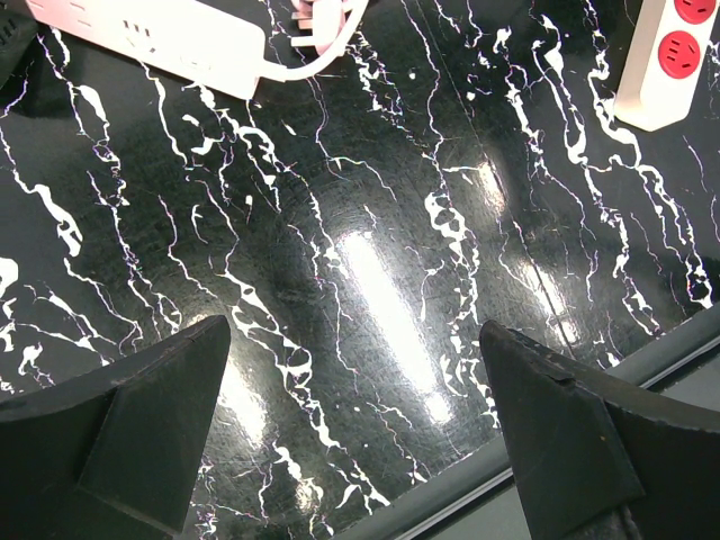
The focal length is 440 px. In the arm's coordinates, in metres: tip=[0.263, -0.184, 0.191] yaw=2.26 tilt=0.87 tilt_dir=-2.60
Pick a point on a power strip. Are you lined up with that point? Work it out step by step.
Power strip: at (666, 56)
Where the gripper would land, going straight down: (314, 298)
Offset right in the image ≈ 0.265 m
Offset up in the image ≈ 0.189 m
Image right, in the arm's axes = (cos(yaw), sin(yaw)) = (cos(2.26), sin(2.26)) = (-0.636, 0.772)
Image up, in the arm's axes = (-sin(yaw), cos(yaw)) = (-0.772, -0.636)
Move = offset right × image right + offset up × image up = 0.265 × (-0.636, 0.772) + 0.189 × (-0.772, -0.636) = (-0.314, 0.084) m
New position = tip + move = (0.263, -0.184) + (-0.314, 0.084) = (-0.051, -0.100) m
Length of the move = √((-0.314)² + 0.084²) = 0.325 m
Lined up (within 0.02 m)? 0.325 ≥ 0.02, so no
